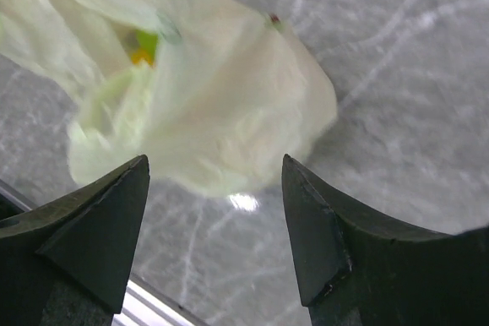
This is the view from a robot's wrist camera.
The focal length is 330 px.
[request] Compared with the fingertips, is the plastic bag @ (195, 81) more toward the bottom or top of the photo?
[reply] top
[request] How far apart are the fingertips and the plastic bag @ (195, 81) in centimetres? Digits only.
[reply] 10.3
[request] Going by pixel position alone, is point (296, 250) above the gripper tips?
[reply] no
